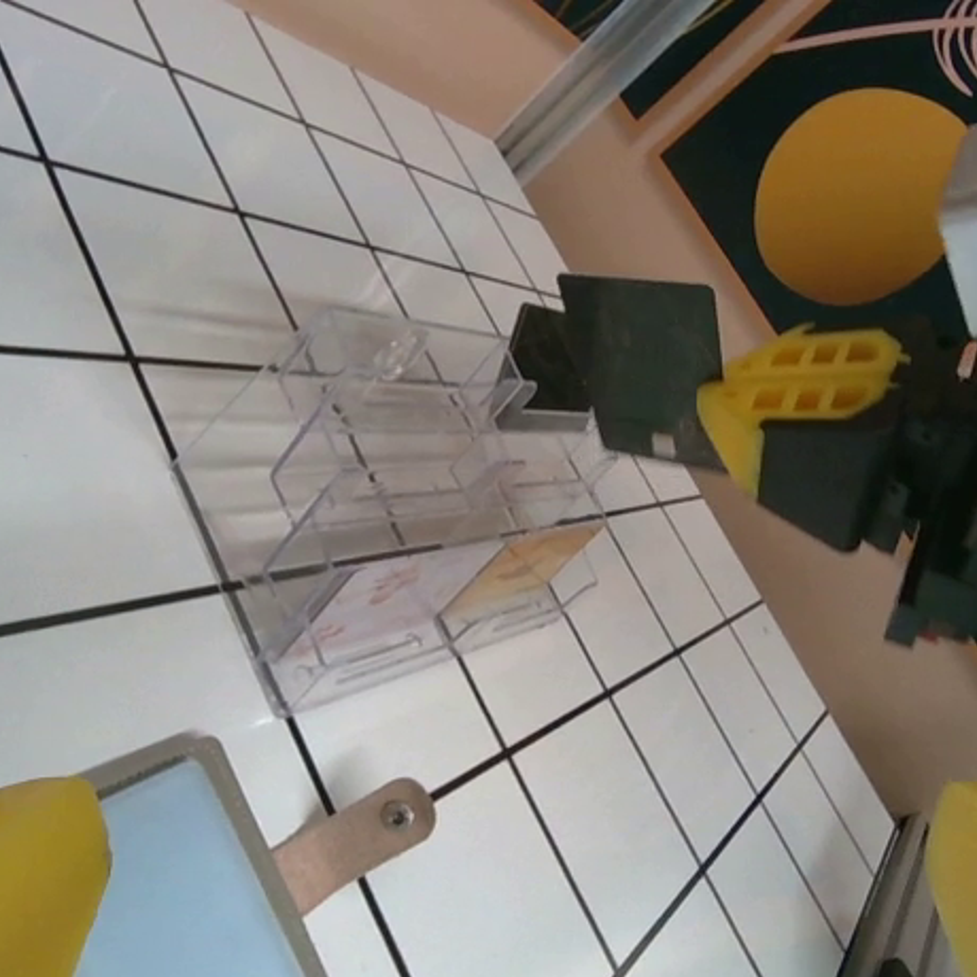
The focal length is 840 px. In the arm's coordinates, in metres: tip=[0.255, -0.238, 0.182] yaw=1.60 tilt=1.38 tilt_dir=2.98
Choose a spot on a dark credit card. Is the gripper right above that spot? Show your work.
Dark credit card: at (638, 351)
Where the gripper would land: below the image
Error right in the image ≈ 0.078 m
Error up in the image ≈ 0.210 m
Image right, in the arm's axes = (cos(yaw), sin(yaw)) = (cos(1.60), sin(1.60)) = (-0.029, 1.000)
Image up, in the arm's axes = (-sin(yaw), cos(yaw)) = (-1.000, -0.029)
Move = error right * image right + error up * image up = 0.078 * (-0.029, 1.000) + 0.210 * (-1.000, -0.029) = (-0.212, 0.072) m
New position = tip + move = (0.255, -0.238) + (-0.212, 0.072) = (0.043, -0.166) m
Length of the move = sqrt((-0.212)^2 + 0.072^2) = 0.224 m
Lined up (within 0.02 m)? 0.224 >= 0.02, so no
